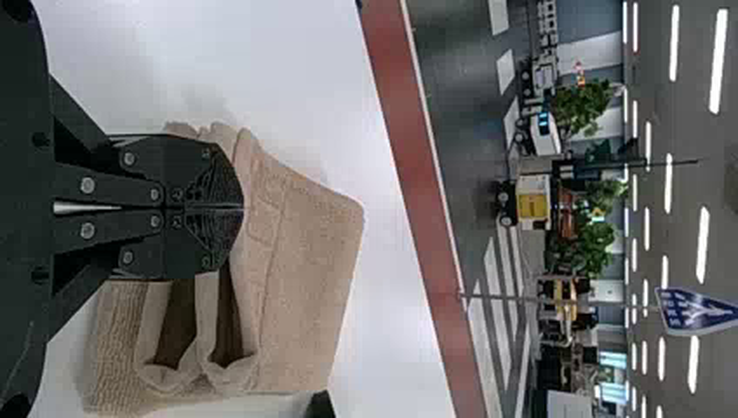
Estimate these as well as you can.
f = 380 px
Say how much deeper point (641, 328) sits than point (672, 44).

179cm

Say how much deeper point (664, 180) sits than point (73, 281).

687cm

Say how much deeper point (644, 96) sits than point (697, 242).

173cm

How far does point (444, 178) lie from the point of view of this shot?

341cm

Measure point (664, 180) to point (73, 281), straight line.

890cm

How far off is point (641, 328) from point (697, 242)?

311cm

